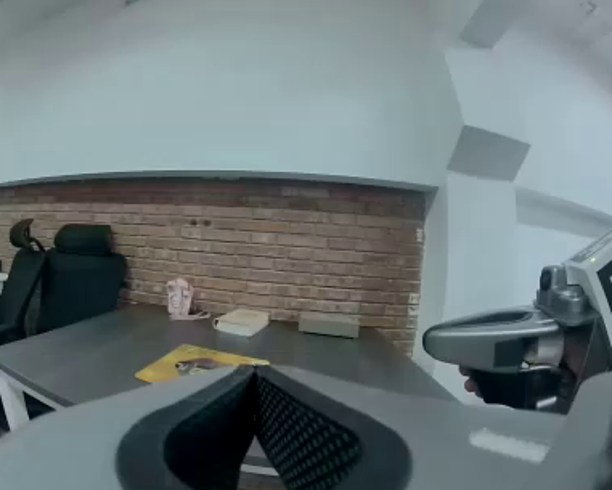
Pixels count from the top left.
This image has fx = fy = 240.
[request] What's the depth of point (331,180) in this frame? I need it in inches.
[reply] ~42.9 inches
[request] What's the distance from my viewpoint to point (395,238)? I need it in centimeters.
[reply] ~118.1 centimeters
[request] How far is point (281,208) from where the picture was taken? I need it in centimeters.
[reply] ~113.8 centimeters
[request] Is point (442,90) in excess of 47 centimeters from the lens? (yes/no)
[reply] yes
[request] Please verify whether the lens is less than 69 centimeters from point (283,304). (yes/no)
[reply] no
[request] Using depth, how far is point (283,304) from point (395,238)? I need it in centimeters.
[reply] ~62.2 centimeters
